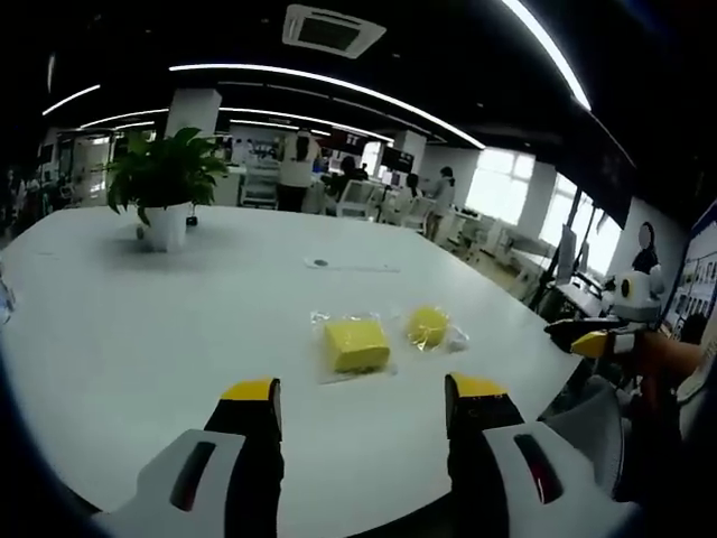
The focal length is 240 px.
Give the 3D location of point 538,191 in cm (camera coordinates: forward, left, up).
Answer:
(383.7, -373.7, 166.5)

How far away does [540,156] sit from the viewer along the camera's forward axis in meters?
3.663

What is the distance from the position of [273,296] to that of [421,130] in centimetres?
688.8

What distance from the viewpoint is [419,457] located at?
21.5 cm

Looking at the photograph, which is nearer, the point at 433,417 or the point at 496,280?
the point at 433,417

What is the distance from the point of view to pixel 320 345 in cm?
36.9

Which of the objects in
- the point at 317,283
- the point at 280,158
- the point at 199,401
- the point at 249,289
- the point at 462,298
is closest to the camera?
the point at 199,401

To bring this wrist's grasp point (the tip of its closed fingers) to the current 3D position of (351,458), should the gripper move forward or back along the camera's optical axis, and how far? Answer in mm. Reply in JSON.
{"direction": "forward", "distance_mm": 79}

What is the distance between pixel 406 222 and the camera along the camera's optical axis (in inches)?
126.11

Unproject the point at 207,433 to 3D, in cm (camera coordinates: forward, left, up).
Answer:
(5.4, 5.3, -5.6)

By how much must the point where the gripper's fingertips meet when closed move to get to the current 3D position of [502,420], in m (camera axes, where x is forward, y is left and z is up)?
(-0.067, -0.050, -0.001)

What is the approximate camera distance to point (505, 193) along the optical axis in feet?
15.048

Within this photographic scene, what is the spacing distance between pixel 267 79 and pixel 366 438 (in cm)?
568.8

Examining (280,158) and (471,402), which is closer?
(471,402)

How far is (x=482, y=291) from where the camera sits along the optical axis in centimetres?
76.4

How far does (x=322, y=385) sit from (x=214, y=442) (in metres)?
0.268

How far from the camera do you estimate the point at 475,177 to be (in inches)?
210.01

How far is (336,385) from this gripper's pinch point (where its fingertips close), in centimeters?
21.3

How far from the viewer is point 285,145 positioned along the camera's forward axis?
8.344ft

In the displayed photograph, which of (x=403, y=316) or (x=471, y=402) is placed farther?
(x=403, y=316)

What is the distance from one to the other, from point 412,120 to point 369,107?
4.075 ft

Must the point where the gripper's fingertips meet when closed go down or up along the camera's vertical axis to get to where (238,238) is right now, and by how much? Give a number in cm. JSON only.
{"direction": "up", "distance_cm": 15.0}

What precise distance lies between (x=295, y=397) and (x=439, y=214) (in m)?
3.904

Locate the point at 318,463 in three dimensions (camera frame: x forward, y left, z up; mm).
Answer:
(189, 48, -209)

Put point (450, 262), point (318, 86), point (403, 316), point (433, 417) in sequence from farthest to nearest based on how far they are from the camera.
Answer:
point (318, 86)
point (450, 262)
point (403, 316)
point (433, 417)

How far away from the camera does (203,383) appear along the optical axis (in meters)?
0.230

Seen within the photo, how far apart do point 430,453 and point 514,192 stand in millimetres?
5686
